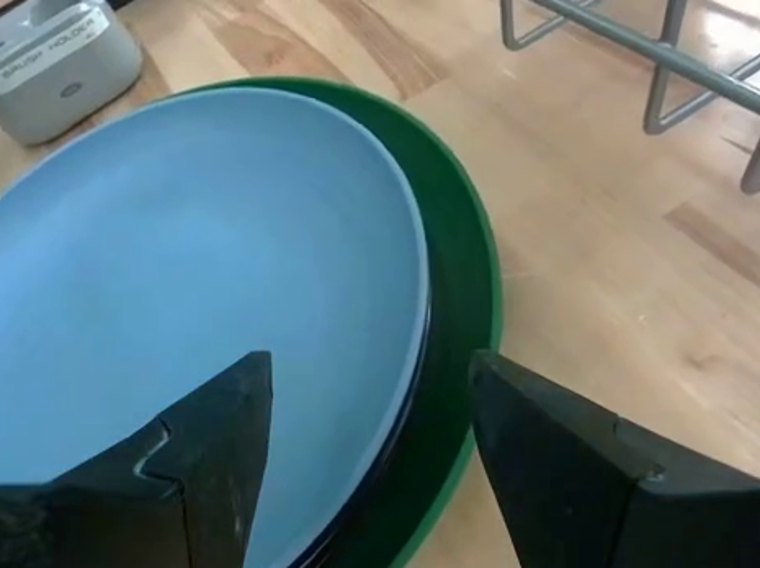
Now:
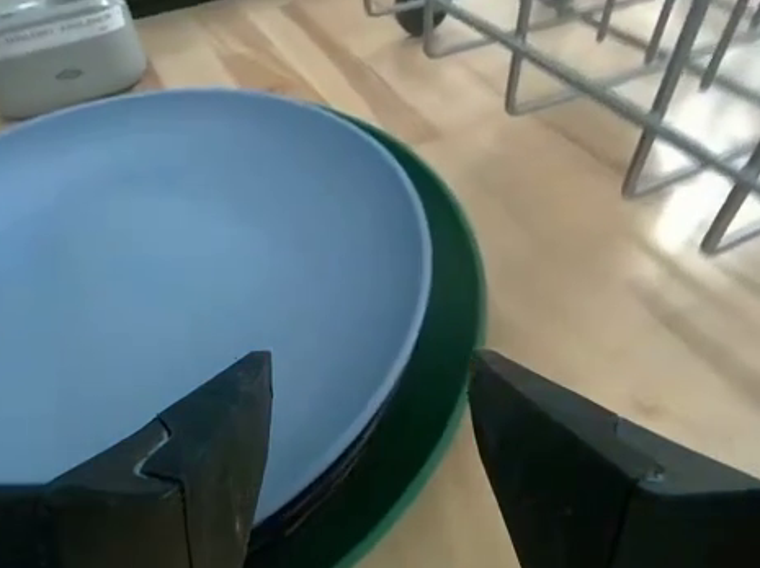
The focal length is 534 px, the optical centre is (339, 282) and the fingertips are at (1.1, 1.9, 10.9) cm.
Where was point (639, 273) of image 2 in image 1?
[684, 201]
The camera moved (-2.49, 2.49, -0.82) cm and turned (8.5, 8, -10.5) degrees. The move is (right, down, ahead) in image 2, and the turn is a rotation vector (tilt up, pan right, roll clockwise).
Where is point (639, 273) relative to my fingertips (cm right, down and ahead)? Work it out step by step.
Match in image 1: (684, 201)
Lens distortion: small
Corrected for the turn = (684, 201) rotated by (-8.5, -8, 10.5) degrees = (587, 336)
Disparity in y = 336 - 273 = 63 px
Pixels from centre = 336 - 282 = 54 px
Depth = (focal length * move down - pixels from centre * move ahead) / disparity = (534 * 2.49 - 54 * (-0.82)) / 63 = (1329.66 - (-44.28)) / 63 = 1373.94 / 63 = 21.8 cm
Right of the camera = (x - centre x) * depth / focal length = (639 - 339) * 21.8 / 534 = 12.2 cm
Down from the camera = (y - centre y) * depth / focal length = (273 - 282) * 21.8 / 534 = -0.4 cm
Offset = (right, down, depth) - fingertips = (12.2, -0.4, 21.8) - (1.1, 1.9, 10.9) = (11.1, -2.3, 10.9) cm
Between the fingers? no
